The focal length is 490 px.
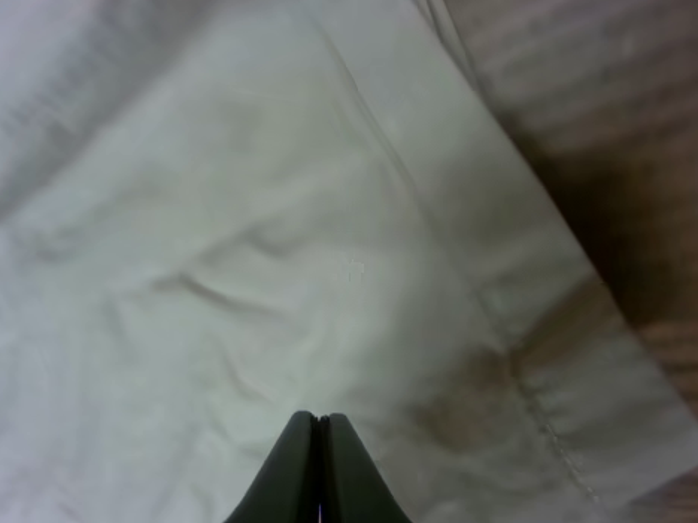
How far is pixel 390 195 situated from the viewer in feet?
0.542

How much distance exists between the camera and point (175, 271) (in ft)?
0.672

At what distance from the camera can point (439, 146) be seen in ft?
0.512

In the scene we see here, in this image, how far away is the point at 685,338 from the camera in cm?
14.6

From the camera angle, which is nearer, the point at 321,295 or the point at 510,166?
the point at 510,166

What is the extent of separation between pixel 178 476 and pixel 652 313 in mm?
201

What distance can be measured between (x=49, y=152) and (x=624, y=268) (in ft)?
0.766

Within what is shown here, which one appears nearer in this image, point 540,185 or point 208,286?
point 540,185

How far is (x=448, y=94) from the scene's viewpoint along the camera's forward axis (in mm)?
152

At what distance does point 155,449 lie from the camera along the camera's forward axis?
221 millimetres

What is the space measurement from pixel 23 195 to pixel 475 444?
23.0 centimetres

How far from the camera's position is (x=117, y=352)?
0.224 metres

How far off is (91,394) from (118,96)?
143 millimetres

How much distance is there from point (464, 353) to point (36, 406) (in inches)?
8.67

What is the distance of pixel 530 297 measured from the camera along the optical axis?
15.8cm

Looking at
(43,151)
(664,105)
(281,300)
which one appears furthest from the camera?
(43,151)

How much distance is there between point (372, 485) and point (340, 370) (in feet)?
0.409

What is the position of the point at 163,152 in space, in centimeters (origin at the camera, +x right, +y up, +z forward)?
(-7.6, 4.4, 19.2)

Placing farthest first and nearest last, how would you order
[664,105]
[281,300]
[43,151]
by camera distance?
[43,151] > [281,300] > [664,105]

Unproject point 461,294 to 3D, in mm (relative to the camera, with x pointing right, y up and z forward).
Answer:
(38, -11, 165)

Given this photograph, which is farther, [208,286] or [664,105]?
[208,286]

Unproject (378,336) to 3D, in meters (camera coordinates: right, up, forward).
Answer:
(0.010, -0.027, 0.179)

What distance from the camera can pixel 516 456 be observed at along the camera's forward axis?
0.557 ft
